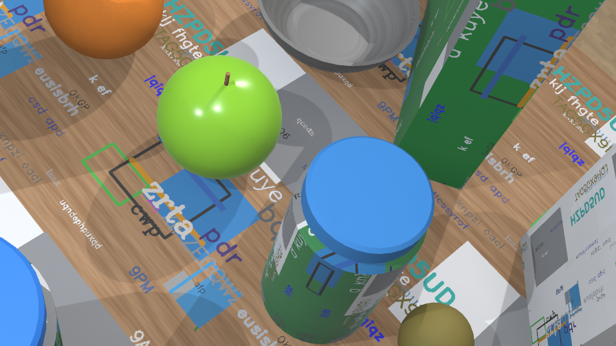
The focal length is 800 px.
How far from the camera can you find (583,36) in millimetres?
1835

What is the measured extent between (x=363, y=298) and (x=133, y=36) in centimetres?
22.6

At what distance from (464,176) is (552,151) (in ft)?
0.290

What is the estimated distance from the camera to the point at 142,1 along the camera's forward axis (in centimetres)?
49.4

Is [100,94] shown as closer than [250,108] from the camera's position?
No

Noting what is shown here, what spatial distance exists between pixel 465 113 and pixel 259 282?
6.26 inches

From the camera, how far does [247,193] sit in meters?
0.507

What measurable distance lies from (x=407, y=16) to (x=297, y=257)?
0.249m

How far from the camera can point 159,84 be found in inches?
21.07

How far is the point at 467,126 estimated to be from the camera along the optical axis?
1.583 ft

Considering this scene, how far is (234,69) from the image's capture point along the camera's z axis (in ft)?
1.535

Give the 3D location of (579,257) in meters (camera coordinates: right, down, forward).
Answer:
(0.153, 0.048, 0.449)

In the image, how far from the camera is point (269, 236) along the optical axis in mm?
495

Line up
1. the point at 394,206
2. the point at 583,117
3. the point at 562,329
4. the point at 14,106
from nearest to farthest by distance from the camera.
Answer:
1. the point at 394,206
2. the point at 562,329
3. the point at 14,106
4. the point at 583,117

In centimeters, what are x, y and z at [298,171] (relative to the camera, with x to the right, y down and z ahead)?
(-0.7, -0.1, 52.3)

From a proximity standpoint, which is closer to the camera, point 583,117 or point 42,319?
point 42,319

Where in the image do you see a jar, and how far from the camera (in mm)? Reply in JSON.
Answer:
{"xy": [346, 238], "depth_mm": 356}

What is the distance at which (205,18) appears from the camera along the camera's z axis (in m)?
0.571
